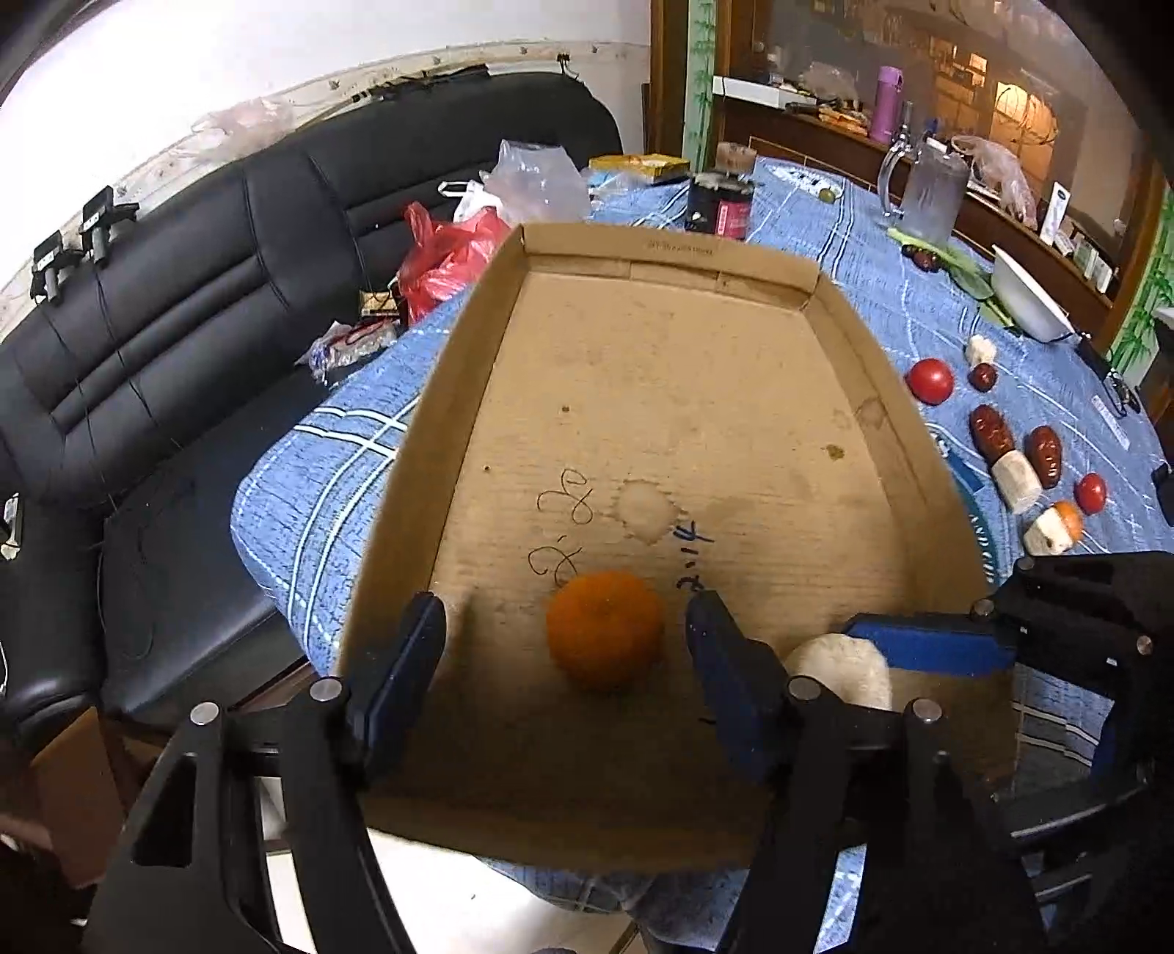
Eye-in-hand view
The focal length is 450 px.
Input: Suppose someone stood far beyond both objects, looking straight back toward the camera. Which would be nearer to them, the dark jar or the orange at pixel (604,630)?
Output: the dark jar
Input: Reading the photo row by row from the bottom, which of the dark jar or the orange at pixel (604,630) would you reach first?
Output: the orange
